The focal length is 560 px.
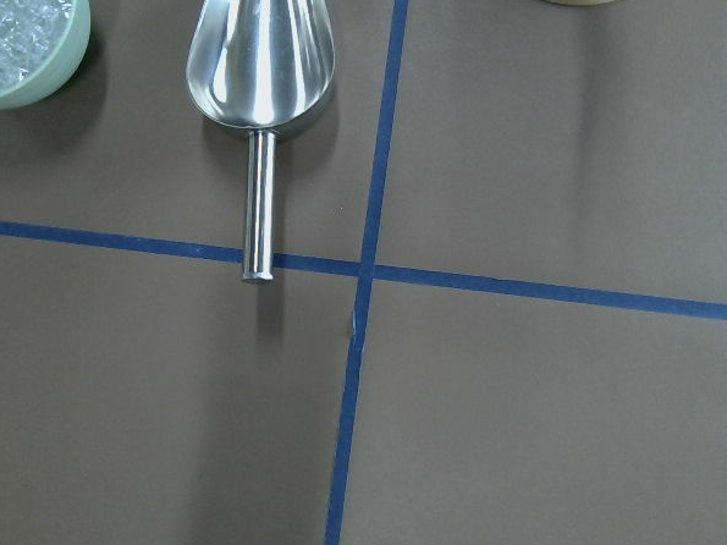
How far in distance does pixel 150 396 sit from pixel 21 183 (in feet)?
0.595

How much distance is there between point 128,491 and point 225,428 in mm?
77

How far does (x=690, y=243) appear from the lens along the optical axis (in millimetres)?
375

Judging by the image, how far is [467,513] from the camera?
367 millimetres

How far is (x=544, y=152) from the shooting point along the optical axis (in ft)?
1.271

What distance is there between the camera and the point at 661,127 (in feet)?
1.259

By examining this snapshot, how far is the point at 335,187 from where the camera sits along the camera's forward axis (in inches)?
15.55

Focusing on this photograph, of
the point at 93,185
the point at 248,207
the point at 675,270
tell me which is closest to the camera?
the point at 248,207

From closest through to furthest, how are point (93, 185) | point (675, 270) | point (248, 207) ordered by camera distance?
point (248, 207), point (675, 270), point (93, 185)

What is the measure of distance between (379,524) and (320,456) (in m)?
0.058

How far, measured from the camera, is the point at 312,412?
381 mm

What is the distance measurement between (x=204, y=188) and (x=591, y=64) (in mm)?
286

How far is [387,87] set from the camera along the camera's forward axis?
1.312ft

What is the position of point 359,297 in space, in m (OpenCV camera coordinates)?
(-0.002, 0.017, 0.386)

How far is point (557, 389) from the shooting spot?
371mm

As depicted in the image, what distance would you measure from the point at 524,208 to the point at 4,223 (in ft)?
1.210

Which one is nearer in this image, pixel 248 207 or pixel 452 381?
pixel 248 207

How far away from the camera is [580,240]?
380 mm

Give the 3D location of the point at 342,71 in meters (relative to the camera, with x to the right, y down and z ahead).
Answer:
(-0.015, -0.144, 0.403)

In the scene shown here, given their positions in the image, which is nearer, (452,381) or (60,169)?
(452,381)

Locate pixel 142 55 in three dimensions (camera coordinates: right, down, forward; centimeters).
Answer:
(-16.2, -15.9, 41.5)

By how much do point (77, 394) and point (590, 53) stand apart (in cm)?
42.8

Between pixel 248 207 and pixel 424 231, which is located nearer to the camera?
pixel 248 207
